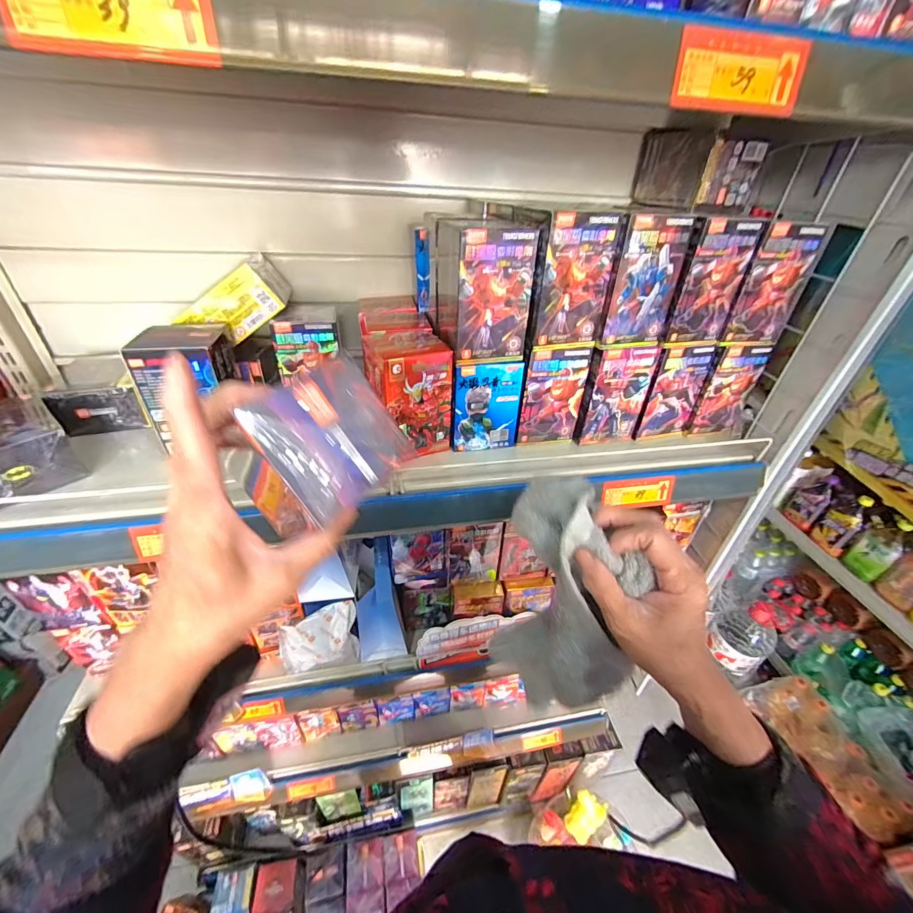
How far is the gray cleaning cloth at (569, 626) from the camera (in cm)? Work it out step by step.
Edge pixels: (582, 478), (544, 706)
True size ≈ 17.4 cm
Size in pixels = sqrt((582 - 544)^2 + (706 - 478)^2) = 231 px
Focal length ≈ 400 px
Distance = focal length * true size / size in pixels = 400 * 17.4 / 231 = 30.1 cm
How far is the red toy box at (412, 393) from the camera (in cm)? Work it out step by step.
Edge pixels: (418, 332), (419, 455)
True size ≈ 13.5 cm
Size in pixels = sqrt((419 - 418)^2 + (455 - 332)^2) = 123 px
Distance = focal length * true size / size in pixels = 400 * 13.5 / 123 = 43.9 cm
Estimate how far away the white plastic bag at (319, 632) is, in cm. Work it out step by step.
Edge pixels: (279, 652), (357, 638)
True size ≈ 11.1 cm
Size in pixels = sqrt((357 - 279)^2 + (652 - 638)^2) = 79 px
Distance = focal length * true size / size in pixels = 400 * 11.1 / 79 = 56.2 cm
